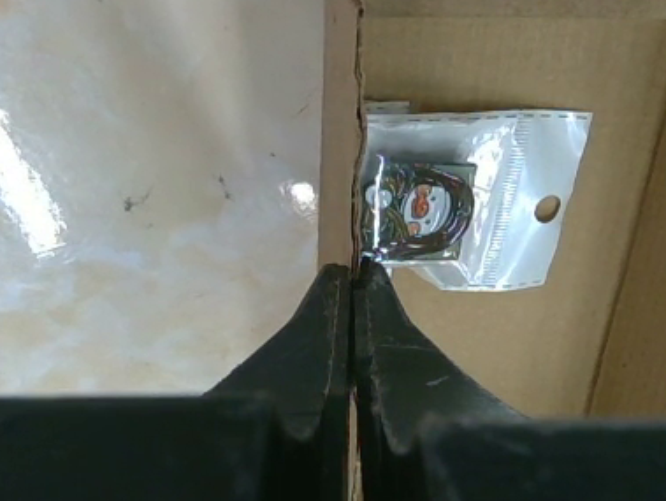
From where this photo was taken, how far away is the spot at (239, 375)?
The depth is 3.5 inches.
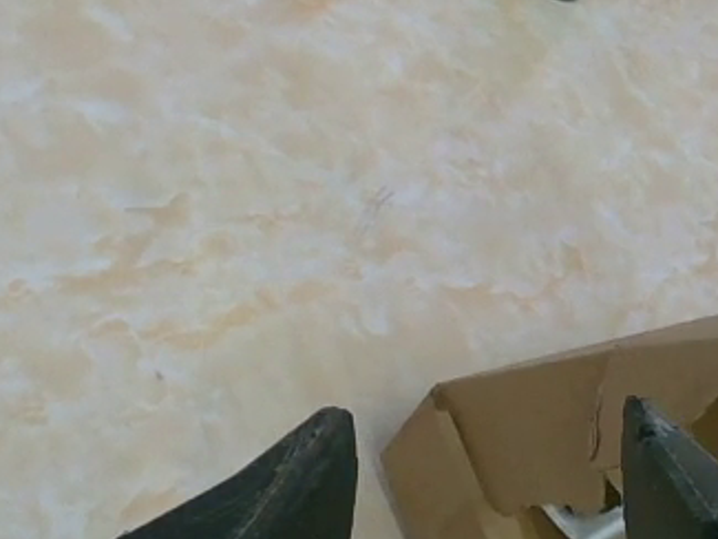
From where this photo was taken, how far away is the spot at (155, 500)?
The depth is 12.2 inches.
